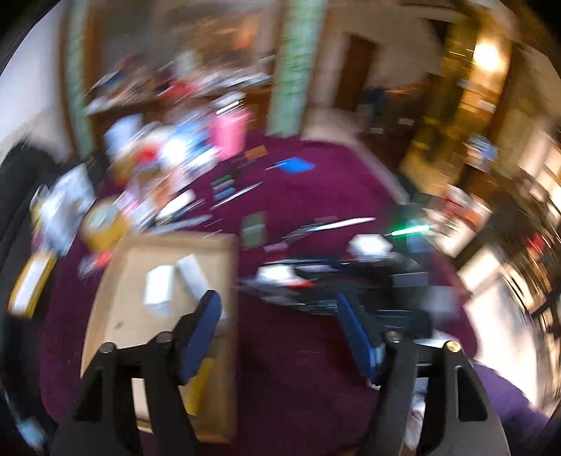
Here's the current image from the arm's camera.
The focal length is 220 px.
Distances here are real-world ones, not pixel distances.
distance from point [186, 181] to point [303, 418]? Around 53.5 cm.
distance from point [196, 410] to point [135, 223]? Around 34.4 cm.
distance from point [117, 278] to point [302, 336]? Around 32.6 cm.
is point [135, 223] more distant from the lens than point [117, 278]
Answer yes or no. Yes.
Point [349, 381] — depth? Around 25.4 cm.
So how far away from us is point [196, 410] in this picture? Around 19.1 cm.
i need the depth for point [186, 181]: Around 48.4 cm.
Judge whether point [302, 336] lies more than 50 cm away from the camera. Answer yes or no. No.
